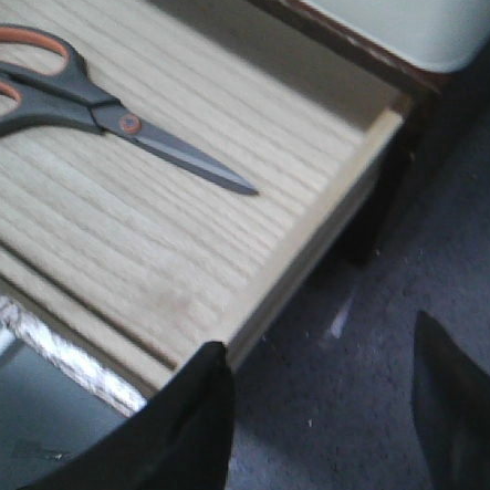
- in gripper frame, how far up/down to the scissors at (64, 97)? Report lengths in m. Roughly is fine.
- Up by 0.03 m.
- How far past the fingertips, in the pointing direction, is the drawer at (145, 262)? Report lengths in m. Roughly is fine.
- 0.14 m.
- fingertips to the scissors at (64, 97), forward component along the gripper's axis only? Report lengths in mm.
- 196 mm.
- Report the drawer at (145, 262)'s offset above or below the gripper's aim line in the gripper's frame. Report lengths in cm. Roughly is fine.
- Down by 4 cm.
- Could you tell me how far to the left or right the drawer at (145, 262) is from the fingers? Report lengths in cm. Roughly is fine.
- Left by 9 cm.
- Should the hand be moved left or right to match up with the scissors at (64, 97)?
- Left.
